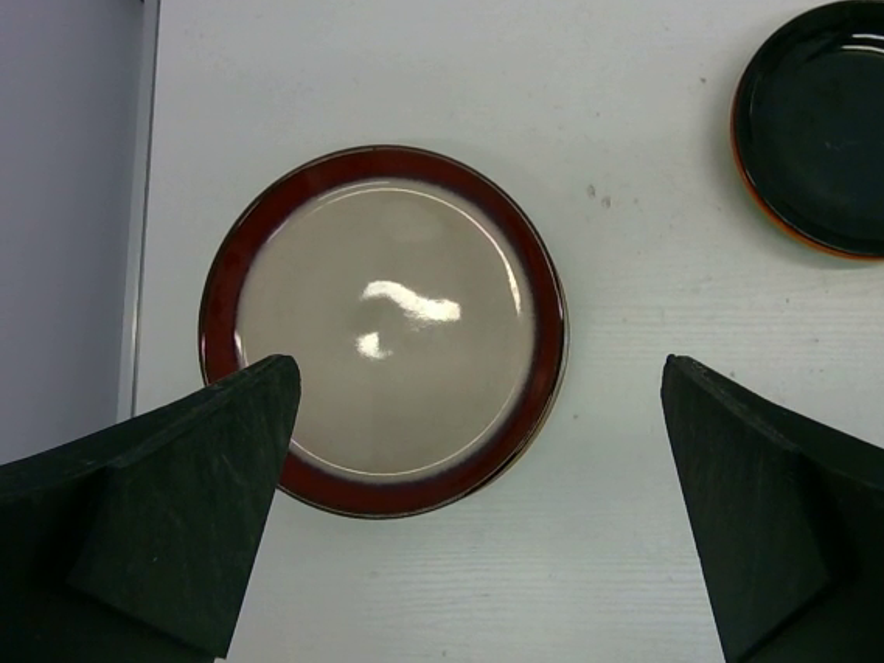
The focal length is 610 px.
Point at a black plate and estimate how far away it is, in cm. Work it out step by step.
Pixel: (864, 106)
Opposite edges: (863, 0), (863, 256)
Size in the image = 256 - 0 = 256 px
True size ≈ 14.8 cm
Distance from the camera = focal length · true size / size in the image = 610 · 14.8 / 256 = 35.3 cm
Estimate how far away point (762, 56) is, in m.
0.341
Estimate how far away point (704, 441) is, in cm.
11.9
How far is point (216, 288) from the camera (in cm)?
33.8
